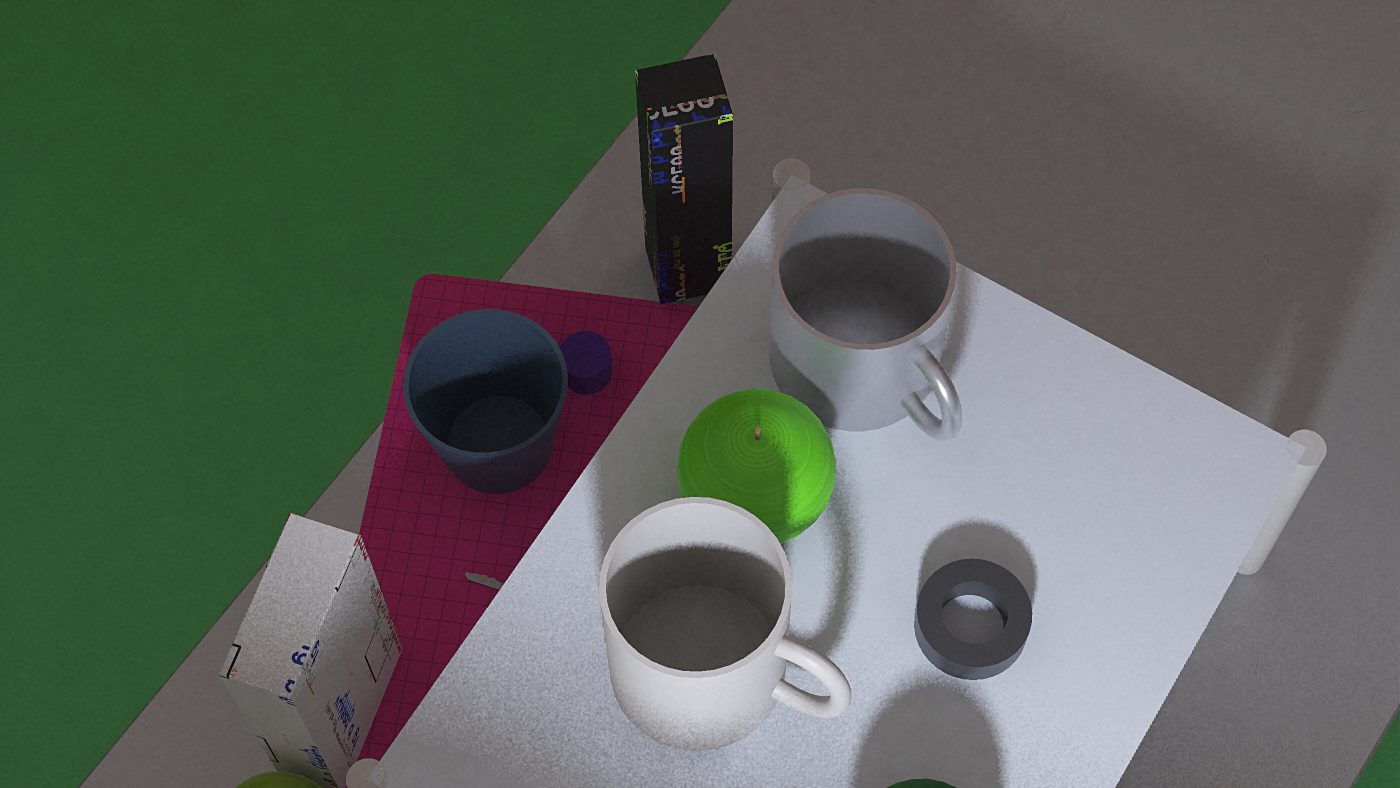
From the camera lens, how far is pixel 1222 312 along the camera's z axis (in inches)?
54.59

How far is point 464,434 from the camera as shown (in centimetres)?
135.2

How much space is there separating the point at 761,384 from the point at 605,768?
215 millimetres

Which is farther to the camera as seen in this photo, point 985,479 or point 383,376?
point 383,376

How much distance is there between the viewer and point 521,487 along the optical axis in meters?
1.339

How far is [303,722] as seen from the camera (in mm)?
1147

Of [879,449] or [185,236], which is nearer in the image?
[879,449]

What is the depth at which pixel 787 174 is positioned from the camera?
1253 mm

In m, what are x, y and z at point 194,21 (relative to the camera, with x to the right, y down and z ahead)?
(-0.512, -0.377, 2.379)

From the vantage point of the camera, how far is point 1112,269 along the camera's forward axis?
1.399 m

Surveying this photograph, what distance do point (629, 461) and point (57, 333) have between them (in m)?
1.197

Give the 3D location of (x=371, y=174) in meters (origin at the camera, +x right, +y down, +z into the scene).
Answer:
(-0.322, -0.215, 2.301)

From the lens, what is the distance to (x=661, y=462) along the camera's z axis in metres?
1.182

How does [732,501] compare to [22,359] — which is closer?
[732,501]

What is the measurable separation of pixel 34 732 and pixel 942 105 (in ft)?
3.499

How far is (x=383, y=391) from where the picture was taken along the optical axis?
220.0 centimetres

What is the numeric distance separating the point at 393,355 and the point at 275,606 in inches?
43.25
